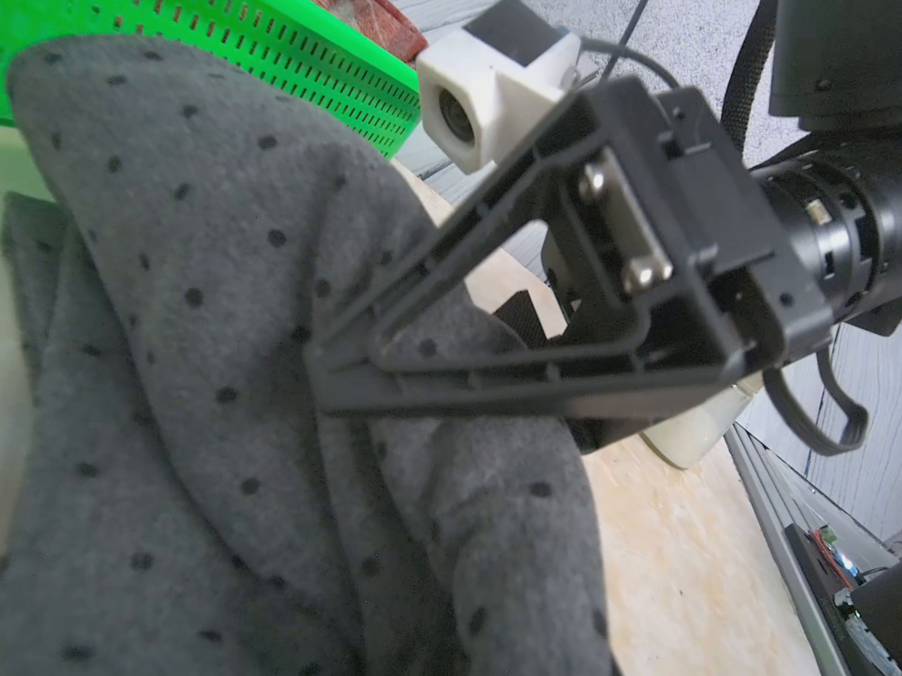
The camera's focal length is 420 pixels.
In an unaltered print of this photo, which half, right or left, should you tell a friend to check for the part of the cloth @ (258, 556)?

left

If this photo were printed on thin paper and viewed from the back against a light, which side would the cloth @ (258, 556) be on, right or left?

right

